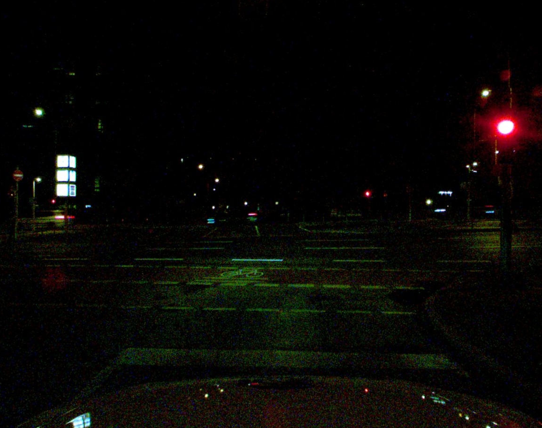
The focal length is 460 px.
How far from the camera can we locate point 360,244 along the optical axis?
1823 centimetres

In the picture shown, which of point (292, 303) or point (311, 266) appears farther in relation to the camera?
point (311, 266)

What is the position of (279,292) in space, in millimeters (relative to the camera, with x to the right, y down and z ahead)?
(152, 1404, 8249)

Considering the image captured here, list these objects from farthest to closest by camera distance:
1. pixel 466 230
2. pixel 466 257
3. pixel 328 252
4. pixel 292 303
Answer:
pixel 466 230 → pixel 328 252 → pixel 466 257 → pixel 292 303

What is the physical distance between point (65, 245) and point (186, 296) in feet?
50.1

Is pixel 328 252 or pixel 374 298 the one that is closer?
pixel 374 298

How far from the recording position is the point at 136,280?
978 centimetres

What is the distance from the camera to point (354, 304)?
742 centimetres

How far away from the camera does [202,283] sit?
9.22m

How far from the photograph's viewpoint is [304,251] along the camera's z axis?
52.3ft

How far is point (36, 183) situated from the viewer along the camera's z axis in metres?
60.0

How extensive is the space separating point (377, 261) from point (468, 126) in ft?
133

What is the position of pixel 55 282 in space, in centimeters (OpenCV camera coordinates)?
(-444, 140, 939)

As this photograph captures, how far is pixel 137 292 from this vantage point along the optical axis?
8.26 m

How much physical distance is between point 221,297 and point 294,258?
6018 mm

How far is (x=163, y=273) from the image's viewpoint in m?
10.8

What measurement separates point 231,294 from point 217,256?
6493 mm

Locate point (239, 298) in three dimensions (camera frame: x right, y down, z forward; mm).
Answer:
(-539, 1437, 7849)

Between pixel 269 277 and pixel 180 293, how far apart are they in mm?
2407

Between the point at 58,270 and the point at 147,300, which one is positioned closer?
the point at 147,300

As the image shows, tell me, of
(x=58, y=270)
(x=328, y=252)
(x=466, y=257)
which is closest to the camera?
(x=58, y=270)

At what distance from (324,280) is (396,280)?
1567 millimetres

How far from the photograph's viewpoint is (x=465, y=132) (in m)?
48.8
